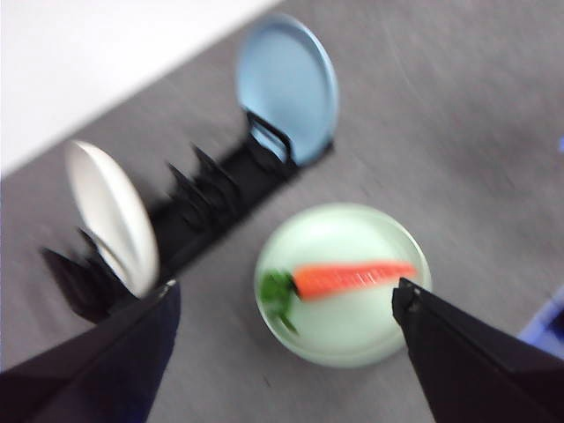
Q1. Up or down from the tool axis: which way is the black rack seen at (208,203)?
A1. Down.

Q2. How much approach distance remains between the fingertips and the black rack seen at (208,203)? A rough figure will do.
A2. 40 centimetres.

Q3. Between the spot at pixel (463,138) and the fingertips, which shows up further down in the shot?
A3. The fingertips.

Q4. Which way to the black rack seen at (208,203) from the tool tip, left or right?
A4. Left.

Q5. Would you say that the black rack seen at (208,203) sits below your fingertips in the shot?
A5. No.

